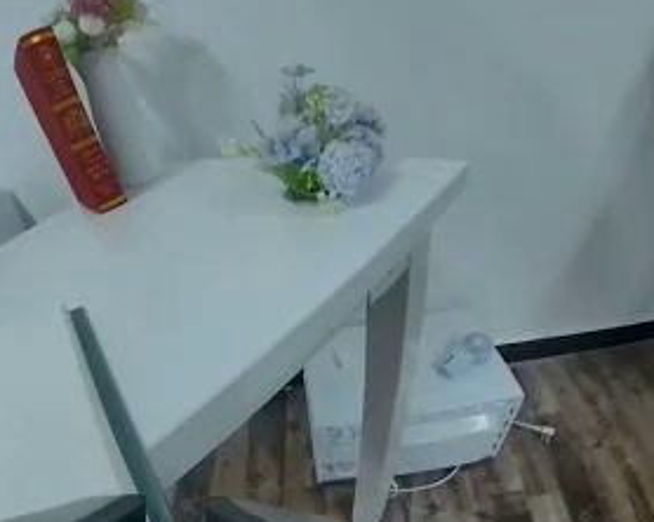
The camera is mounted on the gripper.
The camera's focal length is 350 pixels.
measured depth of the spot at pixel [219, 407]: 15cm.
the spot at pixel [262, 349] distance from viewpoint: 17cm.
Euclidean distance the spot at pixel [368, 151] to the spot at pixel [318, 497]: 84cm.
est. distance the spot at pixel [194, 15] to the spot at pixel [262, 349]: 71cm.
depth offset the spot at pixel [194, 15] relative to the spot at pixel [92, 67]: 15cm.
depth reading for the spot at pixel [318, 497]: 81cm.
the spot at pixel [104, 269] distance from the spot at pixel [92, 67]: 40cm.
